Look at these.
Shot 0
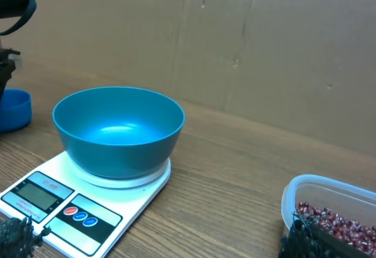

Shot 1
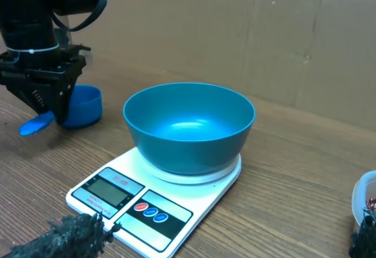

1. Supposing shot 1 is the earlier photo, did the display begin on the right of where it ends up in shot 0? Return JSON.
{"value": "yes"}
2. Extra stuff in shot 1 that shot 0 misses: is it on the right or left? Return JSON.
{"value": "left"}
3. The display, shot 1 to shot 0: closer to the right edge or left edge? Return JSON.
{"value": "left edge"}
